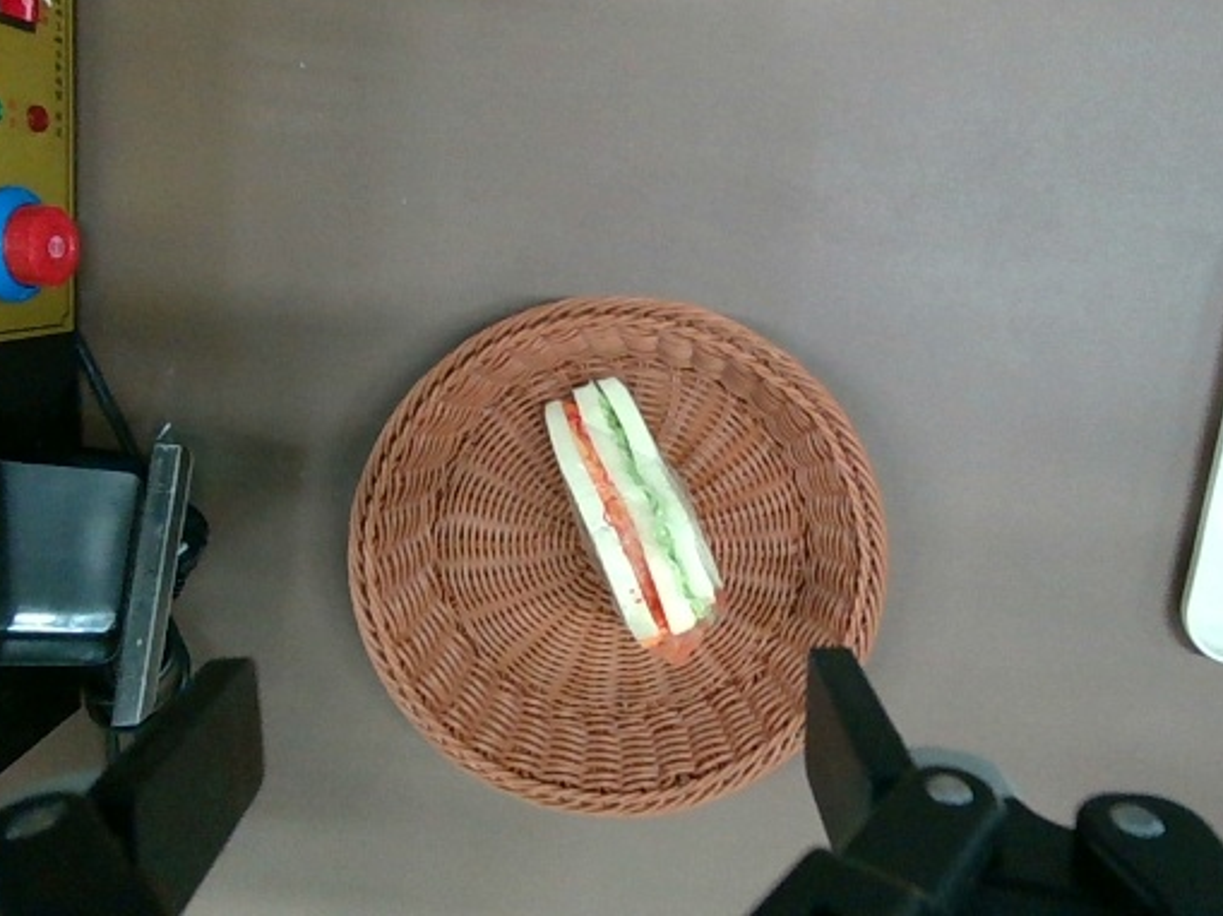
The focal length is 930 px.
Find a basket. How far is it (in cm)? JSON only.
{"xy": [462, 650], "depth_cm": 54.6}
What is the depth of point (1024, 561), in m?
0.568
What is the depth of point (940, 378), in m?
0.553
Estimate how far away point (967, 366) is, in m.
0.553
